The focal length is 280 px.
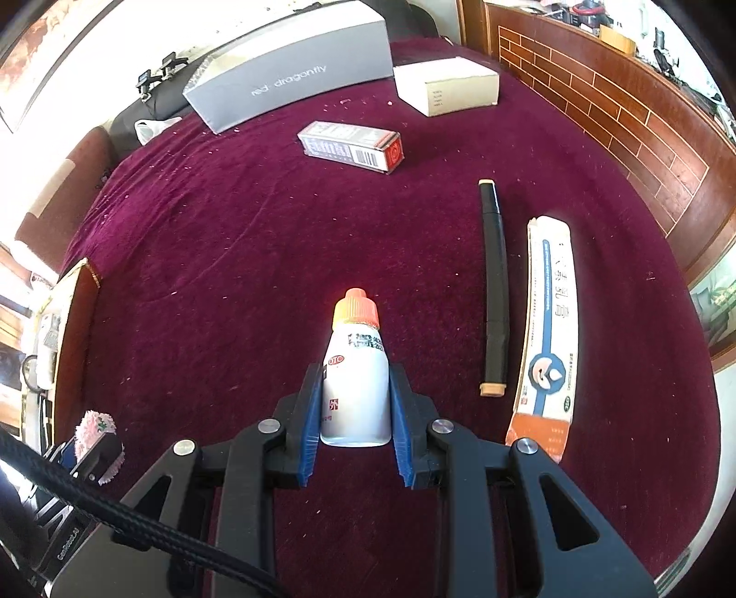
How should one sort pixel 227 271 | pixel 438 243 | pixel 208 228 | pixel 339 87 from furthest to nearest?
1. pixel 339 87
2. pixel 208 228
3. pixel 227 271
4. pixel 438 243

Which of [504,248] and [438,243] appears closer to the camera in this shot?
[504,248]

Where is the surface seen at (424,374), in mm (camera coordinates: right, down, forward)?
(37, 37, 141)

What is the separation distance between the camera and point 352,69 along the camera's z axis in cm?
28.5

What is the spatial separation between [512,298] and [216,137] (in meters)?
0.437

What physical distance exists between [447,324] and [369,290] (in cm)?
5.1

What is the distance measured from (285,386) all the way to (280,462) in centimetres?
9.0

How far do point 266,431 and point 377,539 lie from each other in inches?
3.75

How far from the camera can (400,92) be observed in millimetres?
263

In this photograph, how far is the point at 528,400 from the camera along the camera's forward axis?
9.8cm

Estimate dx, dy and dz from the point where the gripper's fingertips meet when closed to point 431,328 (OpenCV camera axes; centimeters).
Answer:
(4.1, -2.2, 2.1)

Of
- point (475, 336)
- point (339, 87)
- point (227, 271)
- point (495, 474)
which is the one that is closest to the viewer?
point (495, 474)

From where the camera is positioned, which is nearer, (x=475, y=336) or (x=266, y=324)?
(x=475, y=336)

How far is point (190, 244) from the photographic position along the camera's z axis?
0.235m

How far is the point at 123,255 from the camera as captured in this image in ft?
0.894

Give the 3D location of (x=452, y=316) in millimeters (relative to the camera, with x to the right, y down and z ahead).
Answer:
(55, 8, 150)

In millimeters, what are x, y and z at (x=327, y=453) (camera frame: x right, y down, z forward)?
(-14, 79, 133)

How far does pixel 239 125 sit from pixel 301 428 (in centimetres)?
42.7

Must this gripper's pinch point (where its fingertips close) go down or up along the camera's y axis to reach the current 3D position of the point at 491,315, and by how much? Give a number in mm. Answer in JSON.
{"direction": "up", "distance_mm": 30}

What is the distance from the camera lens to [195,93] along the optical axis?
0.263 metres

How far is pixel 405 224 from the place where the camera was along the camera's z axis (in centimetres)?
18.5

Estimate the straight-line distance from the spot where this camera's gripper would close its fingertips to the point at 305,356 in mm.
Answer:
43

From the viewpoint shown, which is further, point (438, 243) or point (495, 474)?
point (438, 243)

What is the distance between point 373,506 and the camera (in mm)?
115

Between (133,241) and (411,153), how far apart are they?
34.4cm

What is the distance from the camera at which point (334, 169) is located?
0.231 metres

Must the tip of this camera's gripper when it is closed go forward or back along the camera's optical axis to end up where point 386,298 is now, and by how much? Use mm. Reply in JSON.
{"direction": "forward", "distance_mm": 35}
